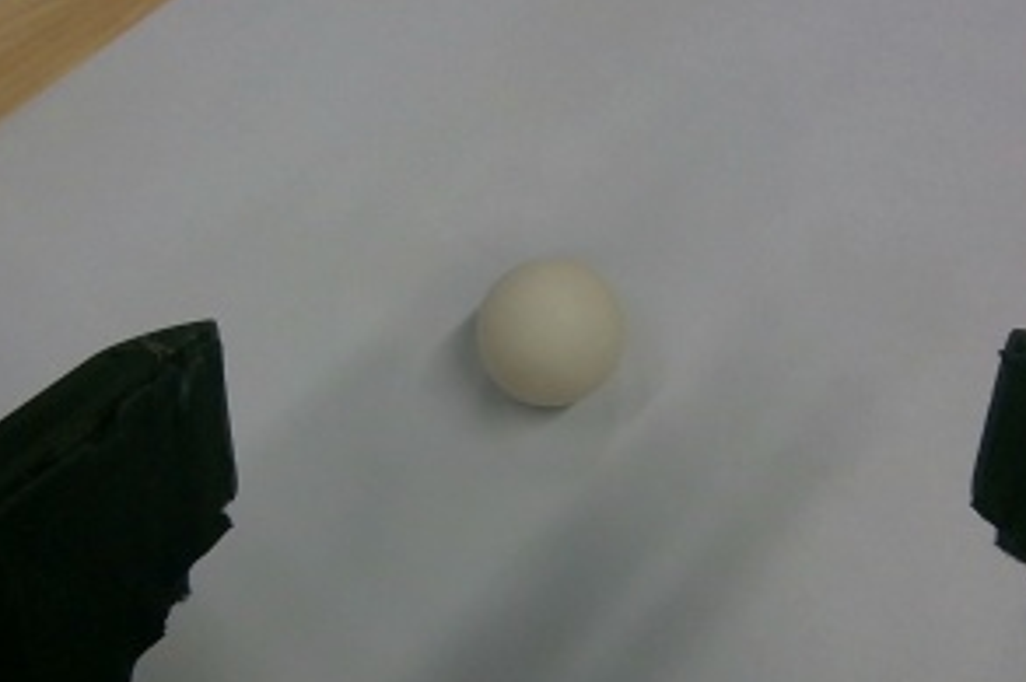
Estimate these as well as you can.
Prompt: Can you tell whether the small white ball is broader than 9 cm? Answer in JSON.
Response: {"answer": false}

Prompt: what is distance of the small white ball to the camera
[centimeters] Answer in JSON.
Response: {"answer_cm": 19.3}

